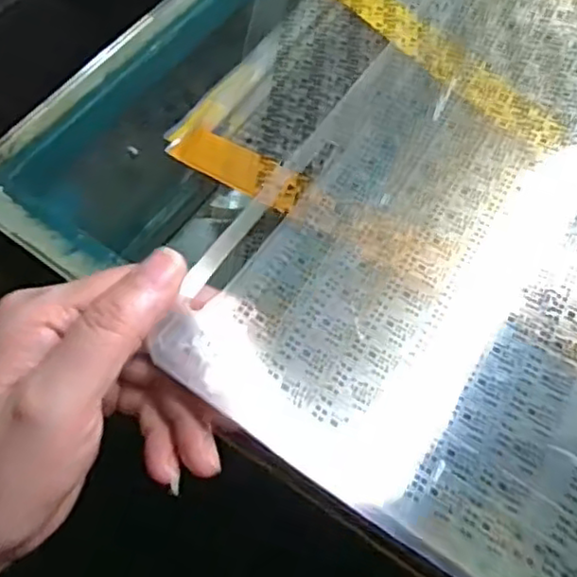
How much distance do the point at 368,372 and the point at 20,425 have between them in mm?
114

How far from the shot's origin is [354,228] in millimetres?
269

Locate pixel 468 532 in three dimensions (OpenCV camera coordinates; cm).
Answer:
(6.6, 8.4, 23.4)

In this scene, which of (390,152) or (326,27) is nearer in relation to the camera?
(390,152)

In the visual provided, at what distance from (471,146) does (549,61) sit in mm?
68

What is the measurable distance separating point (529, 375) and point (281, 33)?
0.842 ft

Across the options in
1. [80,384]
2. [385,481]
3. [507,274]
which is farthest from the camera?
[507,274]

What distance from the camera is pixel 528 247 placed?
268 mm

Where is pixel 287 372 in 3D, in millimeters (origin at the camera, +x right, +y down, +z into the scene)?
(2, 29, 242)

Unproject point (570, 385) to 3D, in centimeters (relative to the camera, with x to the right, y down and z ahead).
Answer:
(11.6, 3.9, 25.1)

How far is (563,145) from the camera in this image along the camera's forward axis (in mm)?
278

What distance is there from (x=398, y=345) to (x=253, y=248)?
0.228 feet

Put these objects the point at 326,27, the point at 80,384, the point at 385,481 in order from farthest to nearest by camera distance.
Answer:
the point at 326,27, the point at 385,481, the point at 80,384

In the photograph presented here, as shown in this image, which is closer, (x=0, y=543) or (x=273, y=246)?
(x=0, y=543)

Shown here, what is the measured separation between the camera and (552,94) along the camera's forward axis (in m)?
0.288

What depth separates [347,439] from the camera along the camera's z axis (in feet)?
0.784

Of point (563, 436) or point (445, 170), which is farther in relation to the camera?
point (445, 170)

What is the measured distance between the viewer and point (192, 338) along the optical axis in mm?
234

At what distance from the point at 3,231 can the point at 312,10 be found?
0.220 m

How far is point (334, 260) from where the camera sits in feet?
0.859

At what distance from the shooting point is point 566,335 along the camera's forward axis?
0.844 feet

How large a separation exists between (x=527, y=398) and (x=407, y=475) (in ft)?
0.189

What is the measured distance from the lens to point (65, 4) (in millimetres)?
798
